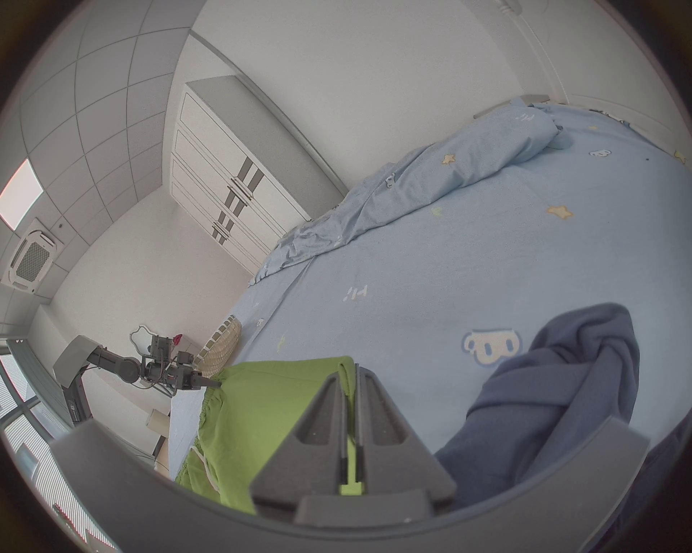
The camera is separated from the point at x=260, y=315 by 611 mm.
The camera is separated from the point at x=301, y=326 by 375 mm.
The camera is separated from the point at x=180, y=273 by 2016 mm.
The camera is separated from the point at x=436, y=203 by 370 mm.
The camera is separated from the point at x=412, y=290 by 248 mm.
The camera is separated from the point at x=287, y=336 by 384 mm.
